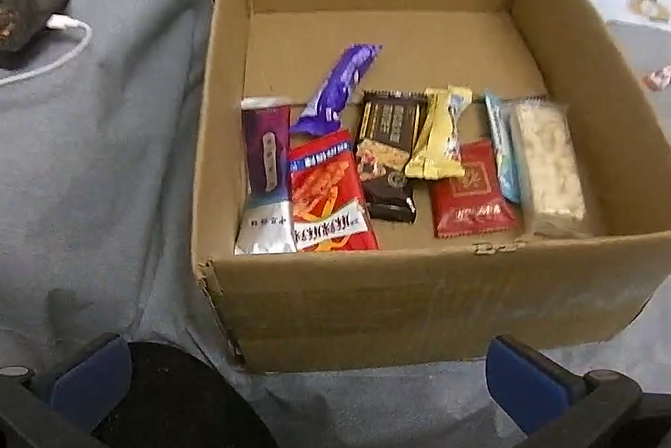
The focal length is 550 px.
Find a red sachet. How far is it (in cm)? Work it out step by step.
Pixel: (472, 192)
Edges: (430, 193), (499, 184)
Apparent size = √((499 − 430)² + (193 − 184)²) = 70 px
True size ≈ 4.9 cm
Distance from the camera = focal length × true size / apparent size = 550 × 4.9 / 70 = 38.5 cm
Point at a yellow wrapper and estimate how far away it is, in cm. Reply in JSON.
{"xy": [441, 133], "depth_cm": 37.1}
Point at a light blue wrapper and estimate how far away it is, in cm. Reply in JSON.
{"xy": [502, 148], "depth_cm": 39.3}
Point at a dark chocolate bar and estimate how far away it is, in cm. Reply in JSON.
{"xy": [389, 141], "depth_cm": 39.1}
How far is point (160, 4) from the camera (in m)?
0.401
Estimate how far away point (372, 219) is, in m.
0.368
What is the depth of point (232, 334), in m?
0.297
